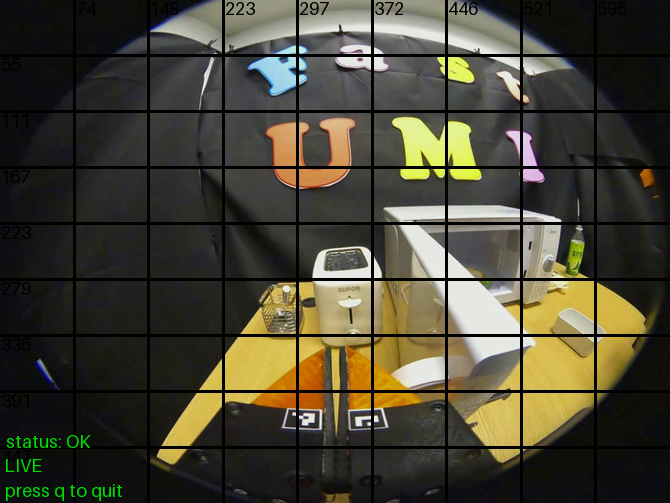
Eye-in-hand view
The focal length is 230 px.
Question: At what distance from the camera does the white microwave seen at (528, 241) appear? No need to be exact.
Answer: 359 millimetres

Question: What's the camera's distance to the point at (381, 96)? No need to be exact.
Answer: 640 millimetres

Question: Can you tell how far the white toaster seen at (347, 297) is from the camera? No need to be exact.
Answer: 344 millimetres

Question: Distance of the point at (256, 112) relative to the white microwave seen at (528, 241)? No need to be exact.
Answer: 943 millimetres

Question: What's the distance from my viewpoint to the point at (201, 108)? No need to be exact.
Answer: 571 millimetres

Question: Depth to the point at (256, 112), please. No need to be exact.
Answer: 625 millimetres

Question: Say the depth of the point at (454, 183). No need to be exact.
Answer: 719 millimetres

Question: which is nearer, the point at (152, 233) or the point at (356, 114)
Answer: The point at (152, 233)

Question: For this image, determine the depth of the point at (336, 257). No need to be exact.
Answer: 453 millimetres

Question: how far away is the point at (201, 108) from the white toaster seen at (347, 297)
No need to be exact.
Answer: 922 millimetres

